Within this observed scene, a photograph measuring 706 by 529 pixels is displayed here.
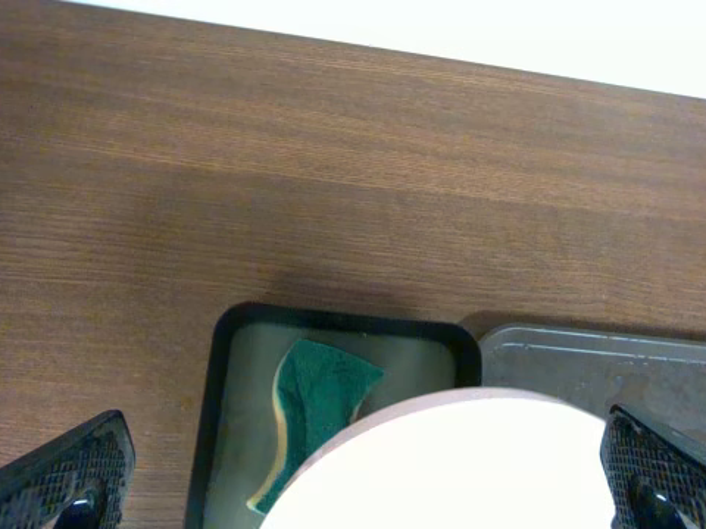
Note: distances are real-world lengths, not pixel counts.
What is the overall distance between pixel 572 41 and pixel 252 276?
14.35 inches

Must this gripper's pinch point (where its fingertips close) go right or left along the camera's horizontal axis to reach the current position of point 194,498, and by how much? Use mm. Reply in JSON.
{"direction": "left", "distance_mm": 104}

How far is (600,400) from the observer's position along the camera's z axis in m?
0.38

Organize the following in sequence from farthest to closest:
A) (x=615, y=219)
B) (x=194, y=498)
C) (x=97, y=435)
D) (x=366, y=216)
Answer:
(x=615, y=219) → (x=366, y=216) → (x=194, y=498) → (x=97, y=435)

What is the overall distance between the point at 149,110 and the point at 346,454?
0.35 meters

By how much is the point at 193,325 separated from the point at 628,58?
0.47 metres

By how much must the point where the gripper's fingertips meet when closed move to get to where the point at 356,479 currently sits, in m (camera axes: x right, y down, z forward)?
(-0.001, 0.053, 0.096)

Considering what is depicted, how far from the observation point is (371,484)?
0.20 metres

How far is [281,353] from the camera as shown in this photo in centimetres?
35.8

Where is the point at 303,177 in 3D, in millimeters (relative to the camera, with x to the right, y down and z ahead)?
(-42, -75, 410)

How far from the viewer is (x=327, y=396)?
32.6 centimetres

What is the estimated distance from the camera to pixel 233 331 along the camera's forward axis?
0.35m

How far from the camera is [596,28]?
1.381 feet

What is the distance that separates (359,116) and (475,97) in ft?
0.39

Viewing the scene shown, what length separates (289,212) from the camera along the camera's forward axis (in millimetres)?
399

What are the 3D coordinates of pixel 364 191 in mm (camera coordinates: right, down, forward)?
(10, -63, 414)

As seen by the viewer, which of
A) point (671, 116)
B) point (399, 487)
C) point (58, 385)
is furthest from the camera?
point (671, 116)

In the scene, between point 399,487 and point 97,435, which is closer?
point 97,435

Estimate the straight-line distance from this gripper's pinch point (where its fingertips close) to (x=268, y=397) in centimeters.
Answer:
26.8

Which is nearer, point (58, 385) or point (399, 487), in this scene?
point (399, 487)

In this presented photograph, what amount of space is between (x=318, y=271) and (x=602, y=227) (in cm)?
26.7

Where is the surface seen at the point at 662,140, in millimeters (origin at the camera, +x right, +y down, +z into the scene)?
(318, -128, 475)

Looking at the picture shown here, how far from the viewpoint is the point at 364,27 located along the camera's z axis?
438 millimetres

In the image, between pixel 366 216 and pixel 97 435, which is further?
pixel 366 216

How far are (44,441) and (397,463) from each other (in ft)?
0.87

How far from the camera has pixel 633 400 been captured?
385 mm

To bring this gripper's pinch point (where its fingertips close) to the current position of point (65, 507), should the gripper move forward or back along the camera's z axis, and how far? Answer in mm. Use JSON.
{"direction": "back", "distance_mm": 18}
